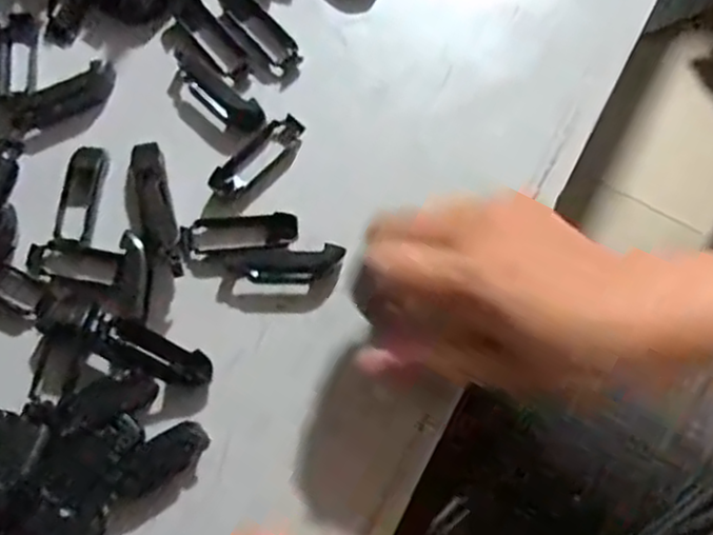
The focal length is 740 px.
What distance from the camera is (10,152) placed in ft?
1.13

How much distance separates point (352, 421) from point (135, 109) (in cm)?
18.9

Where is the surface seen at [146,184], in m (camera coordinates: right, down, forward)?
(-0.102, -0.040, 0.358)

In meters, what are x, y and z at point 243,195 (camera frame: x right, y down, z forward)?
(-0.055, -0.035, 0.358)

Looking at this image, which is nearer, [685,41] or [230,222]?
[230,222]

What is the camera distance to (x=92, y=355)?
0.33 metres

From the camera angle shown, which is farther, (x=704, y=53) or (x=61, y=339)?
(x=704, y=53)

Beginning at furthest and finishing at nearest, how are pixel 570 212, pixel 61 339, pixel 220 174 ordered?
1. pixel 570 212
2. pixel 220 174
3. pixel 61 339

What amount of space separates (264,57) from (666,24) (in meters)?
0.82

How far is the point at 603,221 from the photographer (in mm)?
971

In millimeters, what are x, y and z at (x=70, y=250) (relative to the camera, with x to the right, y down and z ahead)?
(-134, -8, 340)

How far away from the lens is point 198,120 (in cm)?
37.3

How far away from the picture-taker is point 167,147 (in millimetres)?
366

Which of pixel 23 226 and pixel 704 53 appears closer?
pixel 23 226

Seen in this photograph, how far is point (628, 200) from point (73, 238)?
794mm

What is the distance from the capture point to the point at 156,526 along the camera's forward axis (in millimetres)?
322

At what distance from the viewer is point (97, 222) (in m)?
0.35

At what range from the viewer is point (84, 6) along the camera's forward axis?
377mm

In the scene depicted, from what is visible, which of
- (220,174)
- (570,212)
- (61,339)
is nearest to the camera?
(61,339)

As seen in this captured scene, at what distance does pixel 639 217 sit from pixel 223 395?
77.2 centimetres

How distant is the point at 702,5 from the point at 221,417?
3.048 ft

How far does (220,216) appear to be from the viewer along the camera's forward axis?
1.163ft

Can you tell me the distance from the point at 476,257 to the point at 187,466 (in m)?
0.16
